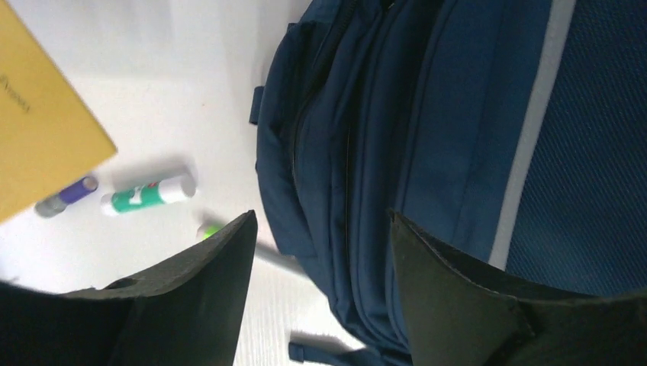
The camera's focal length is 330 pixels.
<question>Please say if the green glue stick at pixel (174, 190) is on the left or right of the tool.</question>
<answer>Left!</answer>
<question>How far would my fingertips travel in a straight line to get to the purple cap at pixel (86, 186)?</question>
<answer>Around 25 centimetres, I'd say.</answer>
<question>Tell me the sideways distance I'd have to cover to line up with the backpack at pixel (450, 110).</question>
<answer>Best guess: 6 centimetres right.</answer>
<question>Would the backpack at pixel (450, 110) remain out ahead of the end effector after it moves 3.4 centimetres forward?</question>
<answer>yes</answer>
